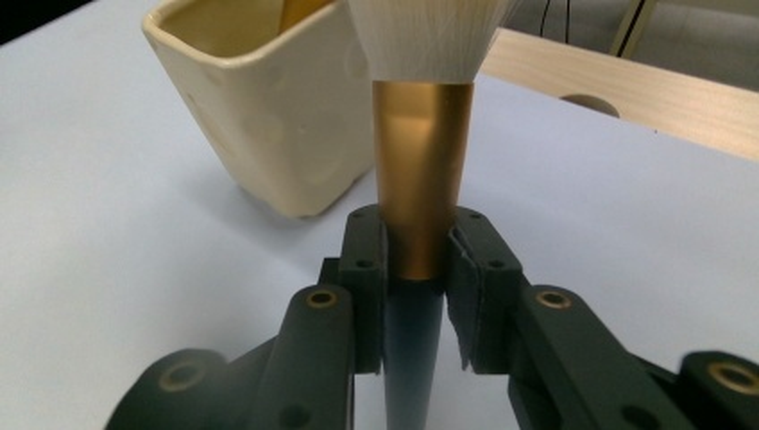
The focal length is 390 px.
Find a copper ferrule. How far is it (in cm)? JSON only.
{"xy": [419, 108], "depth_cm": 6.8}
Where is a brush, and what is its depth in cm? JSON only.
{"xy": [425, 38], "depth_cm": 6.3}
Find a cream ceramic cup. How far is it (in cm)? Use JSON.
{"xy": [274, 88], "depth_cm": 15.7}
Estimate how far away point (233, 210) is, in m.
0.244
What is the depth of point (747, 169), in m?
0.221
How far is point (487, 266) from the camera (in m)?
0.070
